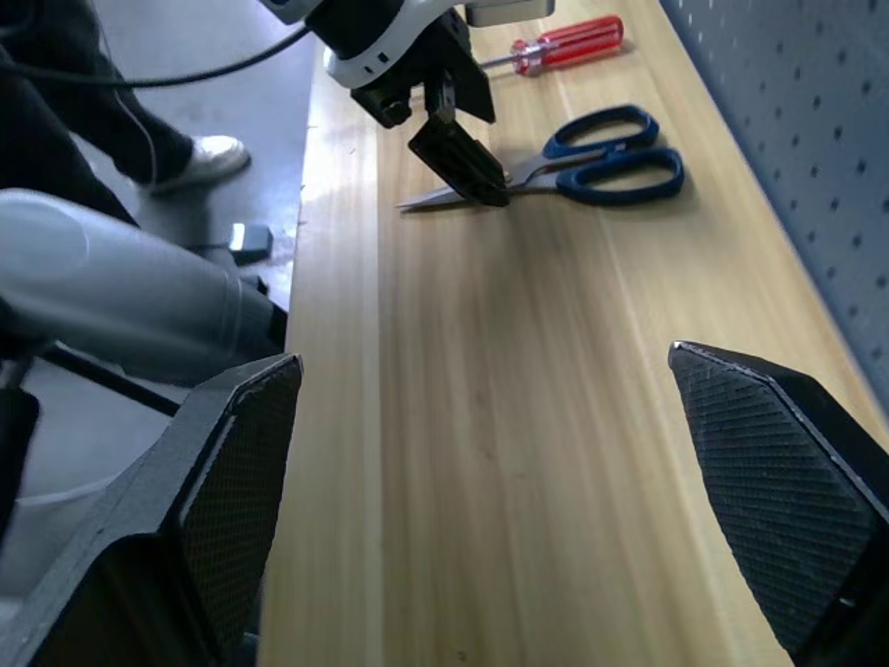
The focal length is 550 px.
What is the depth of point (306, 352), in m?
0.303
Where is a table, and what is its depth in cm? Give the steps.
Pixel: (554, 418)
Edge pixels: (289, 333), (838, 333)
Apparent span = 838 - 289 = 549 px
Actual span ≈ 28.4 cm
Depth = focal length * actual span / apparent span = 550 * 28.4 / 549 = 28.5 cm
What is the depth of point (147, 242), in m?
0.384
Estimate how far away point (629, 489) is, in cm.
24.2
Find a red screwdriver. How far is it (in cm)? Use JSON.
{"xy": [563, 43], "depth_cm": 40.5}
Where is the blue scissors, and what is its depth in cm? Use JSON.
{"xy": [592, 157], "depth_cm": 35.0}
